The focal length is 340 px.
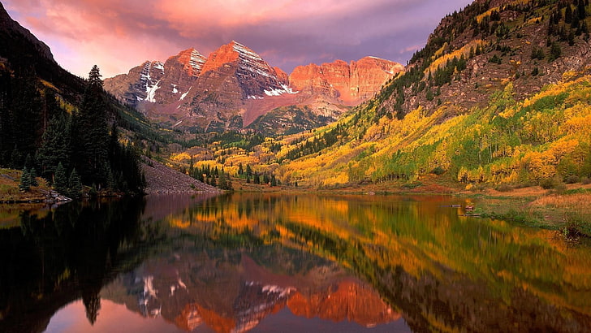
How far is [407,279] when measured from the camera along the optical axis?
66.6ft

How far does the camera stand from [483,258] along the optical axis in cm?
2508

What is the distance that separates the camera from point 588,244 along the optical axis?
95.2 feet

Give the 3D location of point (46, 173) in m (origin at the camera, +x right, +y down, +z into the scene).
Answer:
(-57.27, 1.59, 78.38)

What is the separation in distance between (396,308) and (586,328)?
7.00 meters

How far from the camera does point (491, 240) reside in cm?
3244

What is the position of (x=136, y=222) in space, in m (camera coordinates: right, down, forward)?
(-20.64, 7.23, 44.28)

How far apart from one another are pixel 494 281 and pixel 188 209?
6126 cm

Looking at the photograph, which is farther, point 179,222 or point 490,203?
point 490,203

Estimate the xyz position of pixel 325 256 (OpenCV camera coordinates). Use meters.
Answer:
(2.39, 7.22, 27.42)

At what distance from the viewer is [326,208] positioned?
78.2 m

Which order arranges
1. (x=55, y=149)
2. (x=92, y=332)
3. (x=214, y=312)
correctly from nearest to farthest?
(x=92, y=332) → (x=214, y=312) → (x=55, y=149)

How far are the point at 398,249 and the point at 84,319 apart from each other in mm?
23098

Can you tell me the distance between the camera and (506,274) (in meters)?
20.9

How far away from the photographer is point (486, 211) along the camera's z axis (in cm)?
5403

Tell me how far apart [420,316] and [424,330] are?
1537 millimetres

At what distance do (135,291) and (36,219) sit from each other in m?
33.0

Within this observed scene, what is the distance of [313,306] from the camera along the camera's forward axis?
1661cm

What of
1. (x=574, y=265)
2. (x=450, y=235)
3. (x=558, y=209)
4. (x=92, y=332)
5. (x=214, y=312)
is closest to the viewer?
(x=92, y=332)

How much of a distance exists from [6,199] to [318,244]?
58263 mm

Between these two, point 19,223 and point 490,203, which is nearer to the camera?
point 19,223

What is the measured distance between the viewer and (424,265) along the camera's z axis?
23500 mm

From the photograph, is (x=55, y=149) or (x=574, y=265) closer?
(x=574, y=265)
